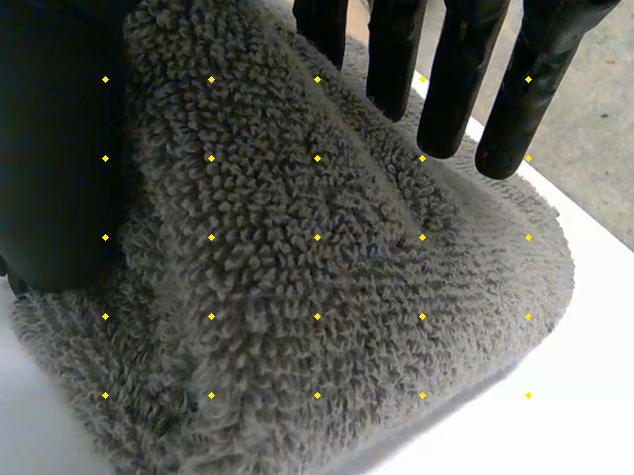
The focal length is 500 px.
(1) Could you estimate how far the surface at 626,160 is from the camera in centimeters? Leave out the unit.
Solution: 60
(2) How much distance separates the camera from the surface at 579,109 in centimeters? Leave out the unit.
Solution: 64
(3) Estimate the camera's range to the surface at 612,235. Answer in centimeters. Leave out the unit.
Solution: 60
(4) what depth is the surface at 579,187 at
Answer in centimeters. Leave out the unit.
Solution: 64
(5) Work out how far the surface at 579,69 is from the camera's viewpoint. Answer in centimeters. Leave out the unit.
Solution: 65
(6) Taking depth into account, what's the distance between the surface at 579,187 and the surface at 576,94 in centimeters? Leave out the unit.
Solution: 12
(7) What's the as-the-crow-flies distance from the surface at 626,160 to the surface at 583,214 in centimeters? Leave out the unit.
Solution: 8
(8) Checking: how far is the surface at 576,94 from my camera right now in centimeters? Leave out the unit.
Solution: 65
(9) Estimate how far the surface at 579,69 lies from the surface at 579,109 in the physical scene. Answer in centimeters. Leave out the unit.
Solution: 5
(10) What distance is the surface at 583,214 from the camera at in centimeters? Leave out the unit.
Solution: 59
